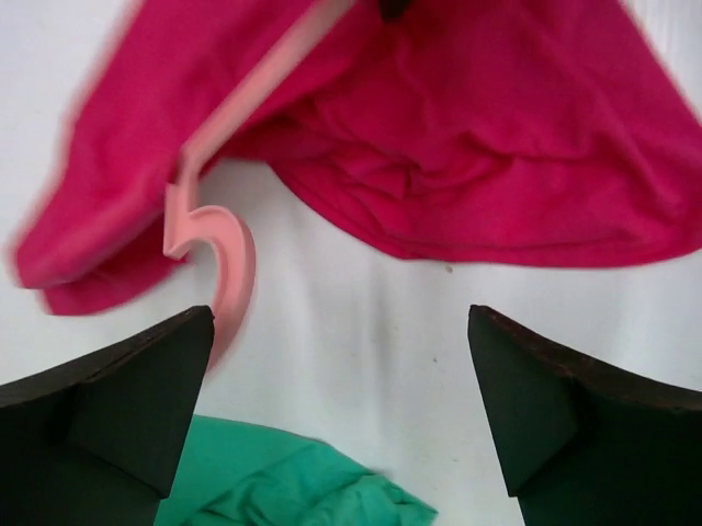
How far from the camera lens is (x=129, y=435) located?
0.097 metres

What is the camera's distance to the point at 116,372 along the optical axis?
92 mm

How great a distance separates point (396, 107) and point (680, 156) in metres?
0.172

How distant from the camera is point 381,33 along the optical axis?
0.858 ft

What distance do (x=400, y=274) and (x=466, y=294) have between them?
49mm

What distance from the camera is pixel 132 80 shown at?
299 mm

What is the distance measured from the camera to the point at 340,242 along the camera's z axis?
1.044 ft

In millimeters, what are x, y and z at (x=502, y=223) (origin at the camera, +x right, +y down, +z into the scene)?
(96, -30, 277)

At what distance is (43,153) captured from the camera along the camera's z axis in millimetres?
351

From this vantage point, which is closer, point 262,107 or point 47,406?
point 47,406

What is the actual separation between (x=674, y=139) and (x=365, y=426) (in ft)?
0.945

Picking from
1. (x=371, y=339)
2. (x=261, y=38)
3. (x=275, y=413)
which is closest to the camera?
(x=261, y=38)

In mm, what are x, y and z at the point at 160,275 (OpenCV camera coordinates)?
(-156, 5, 346)

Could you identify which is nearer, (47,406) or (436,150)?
(47,406)

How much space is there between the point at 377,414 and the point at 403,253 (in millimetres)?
132

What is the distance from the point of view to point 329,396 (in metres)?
0.346

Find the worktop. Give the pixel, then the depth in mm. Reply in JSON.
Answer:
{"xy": [362, 285], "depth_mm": 321}

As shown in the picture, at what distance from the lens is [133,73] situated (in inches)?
11.75
